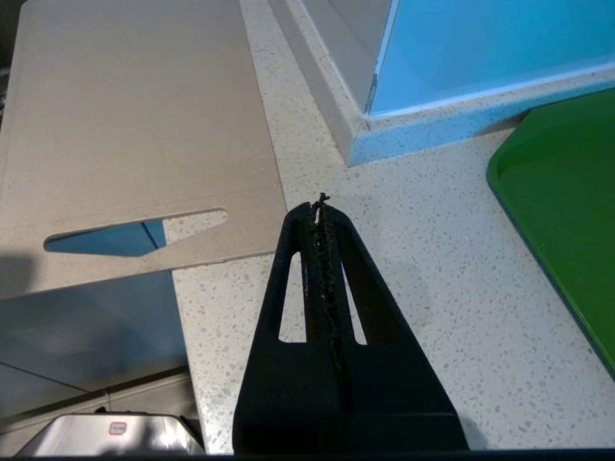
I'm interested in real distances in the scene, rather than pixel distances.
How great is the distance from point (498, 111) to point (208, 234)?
11.24 inches

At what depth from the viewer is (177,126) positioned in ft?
1.31

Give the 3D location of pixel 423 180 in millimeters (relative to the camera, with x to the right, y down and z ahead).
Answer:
(106, -46, 394)

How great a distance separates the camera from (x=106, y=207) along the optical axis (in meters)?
0.36

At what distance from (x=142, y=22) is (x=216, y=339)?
37.5 centimetres

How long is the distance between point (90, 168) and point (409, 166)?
11.82 inches

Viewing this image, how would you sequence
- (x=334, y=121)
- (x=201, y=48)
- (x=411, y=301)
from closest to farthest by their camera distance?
1. (x=411, y=301)
2. (x=334, y=121)
3. (x=201, y=48)

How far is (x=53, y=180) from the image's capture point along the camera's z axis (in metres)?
0.36

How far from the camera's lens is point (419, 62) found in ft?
1.06

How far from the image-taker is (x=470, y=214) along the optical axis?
0.38 meters

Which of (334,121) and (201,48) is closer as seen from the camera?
(334,121)

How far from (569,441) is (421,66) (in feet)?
0.95

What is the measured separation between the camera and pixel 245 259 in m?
0.35

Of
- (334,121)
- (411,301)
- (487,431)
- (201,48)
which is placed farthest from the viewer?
(201,48)

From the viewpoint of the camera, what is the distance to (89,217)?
13.83 inches

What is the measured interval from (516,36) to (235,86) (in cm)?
25.6

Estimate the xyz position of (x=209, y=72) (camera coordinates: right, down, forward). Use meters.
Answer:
(-0.106, -0.168, 0.433)

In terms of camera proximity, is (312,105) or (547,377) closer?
(547,377)

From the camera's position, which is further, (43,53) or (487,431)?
(43,53)

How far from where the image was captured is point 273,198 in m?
0.37

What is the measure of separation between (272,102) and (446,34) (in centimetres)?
18.0

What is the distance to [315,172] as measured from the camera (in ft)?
1.28

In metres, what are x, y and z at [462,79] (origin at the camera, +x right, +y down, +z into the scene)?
(0.128, -0.126, 0.355)
